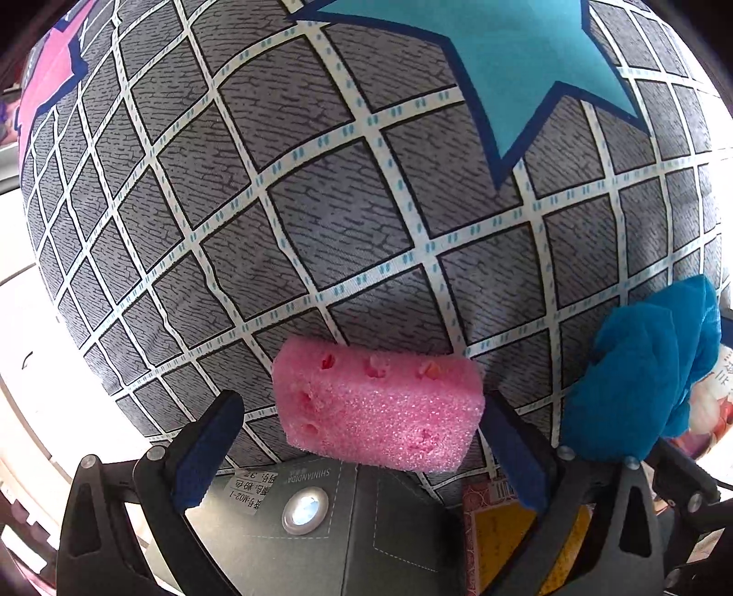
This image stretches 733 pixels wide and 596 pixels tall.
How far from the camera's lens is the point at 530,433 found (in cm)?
7.0

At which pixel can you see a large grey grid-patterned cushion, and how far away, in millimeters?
(321, 206), 79 millimeters

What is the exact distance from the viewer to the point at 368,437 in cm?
9.1

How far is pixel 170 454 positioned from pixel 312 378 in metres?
0.052

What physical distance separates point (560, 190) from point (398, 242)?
5.5 centimetres

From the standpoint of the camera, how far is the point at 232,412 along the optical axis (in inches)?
3.68

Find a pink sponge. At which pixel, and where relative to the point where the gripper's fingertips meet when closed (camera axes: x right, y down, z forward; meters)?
(380,408), offset (0.007, -0.005, -0.046)

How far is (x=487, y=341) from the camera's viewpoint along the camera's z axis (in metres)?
0.091

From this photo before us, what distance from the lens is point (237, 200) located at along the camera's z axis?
0.081 m

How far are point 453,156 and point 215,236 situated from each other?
3.22 inches

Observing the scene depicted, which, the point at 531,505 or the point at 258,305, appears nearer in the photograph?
the point at 531,505

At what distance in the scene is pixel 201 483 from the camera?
0.064m

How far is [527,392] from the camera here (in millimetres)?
99

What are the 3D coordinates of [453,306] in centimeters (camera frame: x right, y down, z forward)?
(3.0, -0.2, 8.7)

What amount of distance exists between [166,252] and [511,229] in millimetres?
126

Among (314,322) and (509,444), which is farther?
(314,322)

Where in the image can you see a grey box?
[367, 518]

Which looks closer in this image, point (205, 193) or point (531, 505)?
point (531, 505)

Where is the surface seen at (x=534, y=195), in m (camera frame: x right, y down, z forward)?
(0.052, -0.034, 0.066)

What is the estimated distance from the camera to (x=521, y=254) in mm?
75
